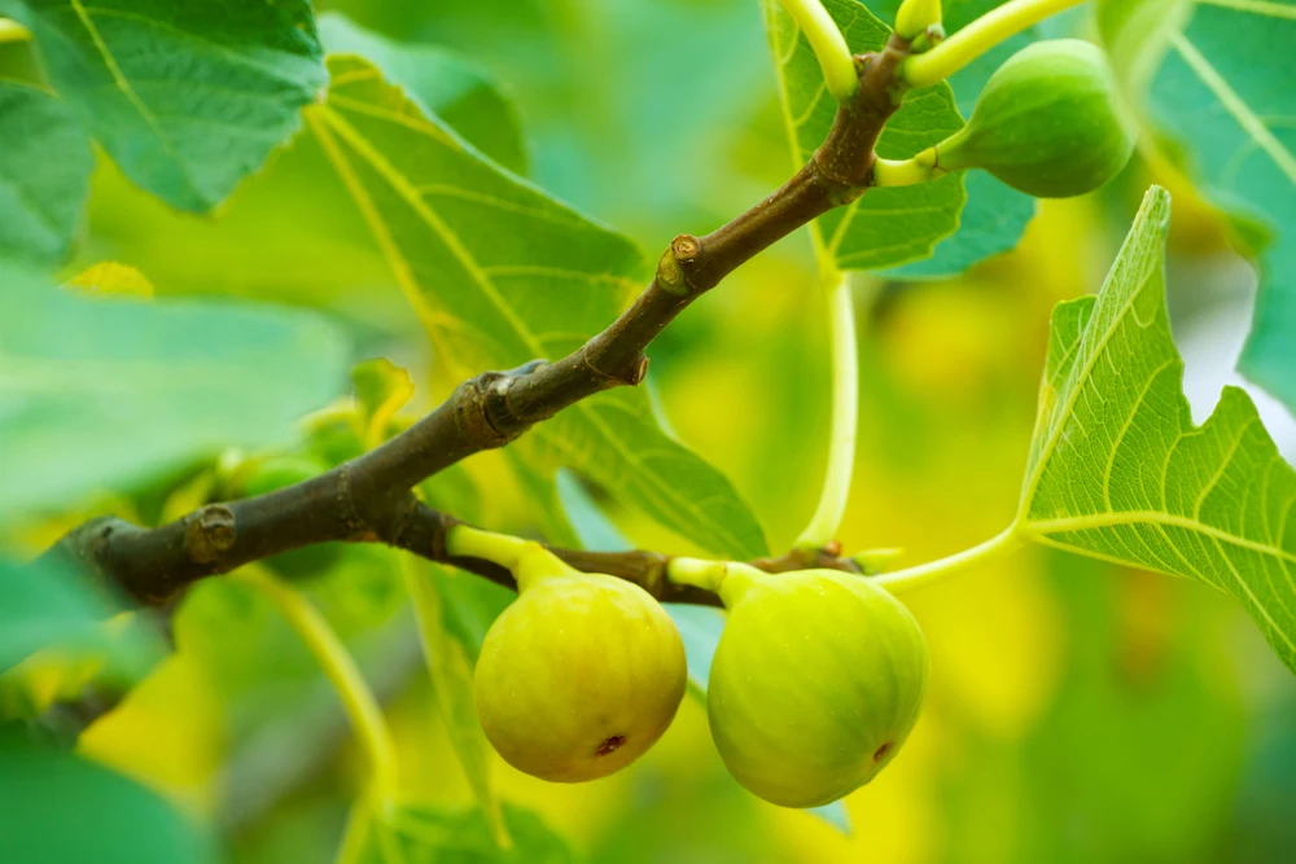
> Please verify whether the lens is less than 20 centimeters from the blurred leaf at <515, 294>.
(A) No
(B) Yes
A
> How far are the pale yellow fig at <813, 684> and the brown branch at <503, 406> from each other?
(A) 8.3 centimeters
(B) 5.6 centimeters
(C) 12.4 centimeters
A
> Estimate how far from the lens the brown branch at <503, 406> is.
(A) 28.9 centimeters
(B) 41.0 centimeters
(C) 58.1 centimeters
B
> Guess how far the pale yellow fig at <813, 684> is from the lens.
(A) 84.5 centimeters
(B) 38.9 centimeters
B
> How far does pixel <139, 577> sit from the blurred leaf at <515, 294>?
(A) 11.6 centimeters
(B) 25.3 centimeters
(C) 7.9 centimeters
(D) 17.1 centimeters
A
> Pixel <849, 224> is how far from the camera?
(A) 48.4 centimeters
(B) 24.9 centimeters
A
